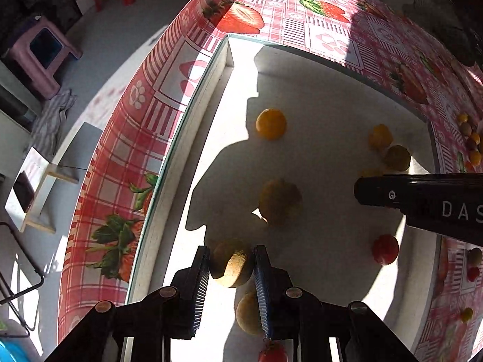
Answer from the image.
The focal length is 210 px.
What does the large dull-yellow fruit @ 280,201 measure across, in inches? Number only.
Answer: 1.1
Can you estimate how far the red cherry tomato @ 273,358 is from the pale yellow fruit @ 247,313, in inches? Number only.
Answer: 1.5
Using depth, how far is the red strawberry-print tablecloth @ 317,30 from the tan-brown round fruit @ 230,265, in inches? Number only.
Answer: 11.1
